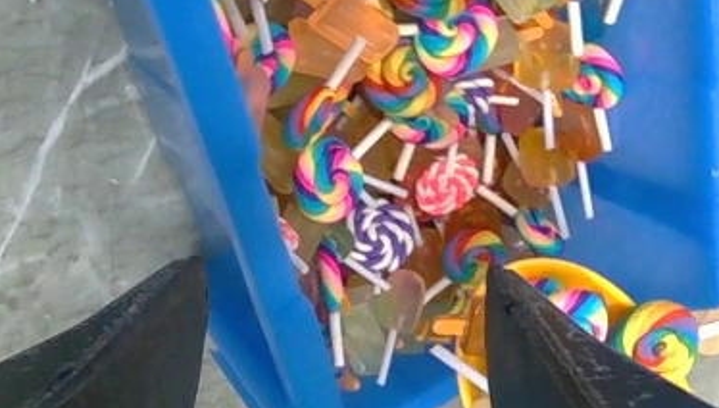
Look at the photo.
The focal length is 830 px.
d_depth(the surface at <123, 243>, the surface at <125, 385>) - 18.0 centimetres.
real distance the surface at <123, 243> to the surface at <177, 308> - 16.4 centimetres.
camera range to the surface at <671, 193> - 26.3 centimetres.
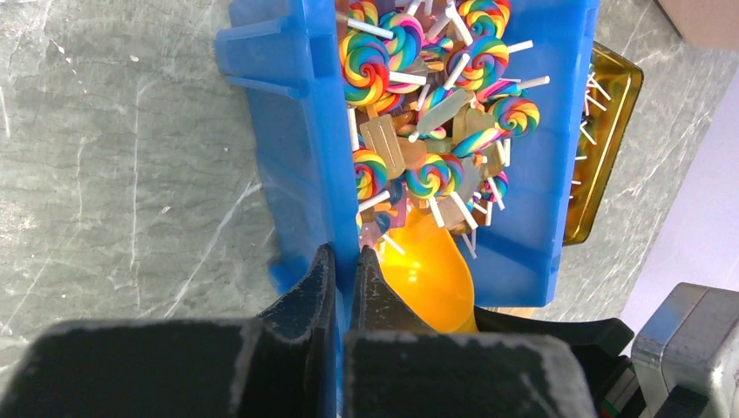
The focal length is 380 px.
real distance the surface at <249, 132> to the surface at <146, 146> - 5.3 centimetres.
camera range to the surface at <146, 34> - 17.3 centimetres.
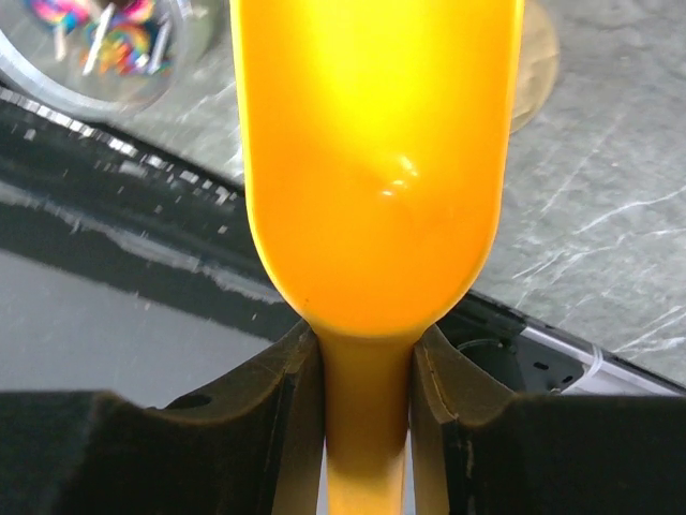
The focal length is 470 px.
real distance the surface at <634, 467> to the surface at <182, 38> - 25.0 centimetres.
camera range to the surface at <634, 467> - 2.9 centimetres.
